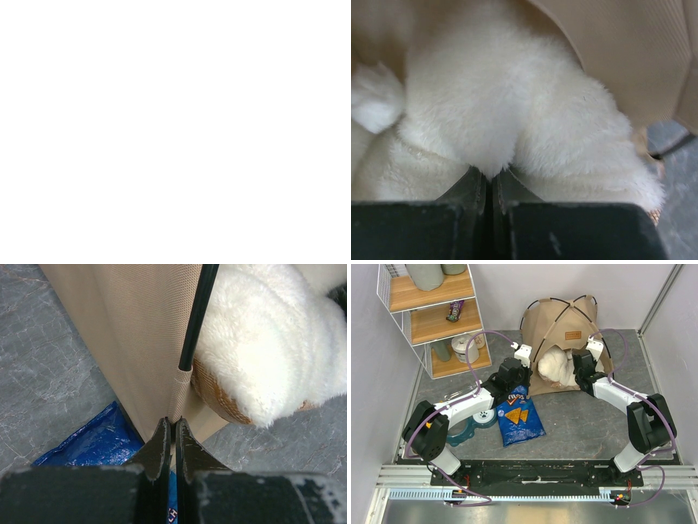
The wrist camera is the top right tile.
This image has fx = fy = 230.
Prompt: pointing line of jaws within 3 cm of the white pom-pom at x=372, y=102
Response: No

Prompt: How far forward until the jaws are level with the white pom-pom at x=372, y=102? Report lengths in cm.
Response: 1.2

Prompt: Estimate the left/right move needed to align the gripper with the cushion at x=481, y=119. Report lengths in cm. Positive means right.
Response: -0.4

